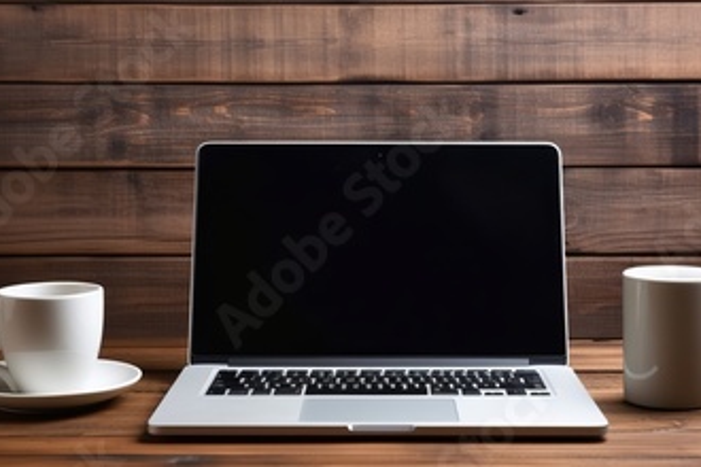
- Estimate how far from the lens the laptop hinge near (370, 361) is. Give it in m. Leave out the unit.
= 1.5
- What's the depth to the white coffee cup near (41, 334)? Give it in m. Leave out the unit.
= 1.4
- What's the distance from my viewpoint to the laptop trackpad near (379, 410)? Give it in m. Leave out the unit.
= 1.3
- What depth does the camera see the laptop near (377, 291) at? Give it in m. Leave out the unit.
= 1.5
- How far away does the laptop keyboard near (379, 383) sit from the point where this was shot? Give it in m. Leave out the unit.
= 1.4
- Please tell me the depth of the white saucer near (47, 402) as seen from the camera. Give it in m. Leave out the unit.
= 1.3
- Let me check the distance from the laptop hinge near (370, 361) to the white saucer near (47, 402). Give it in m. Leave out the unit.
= 0.3
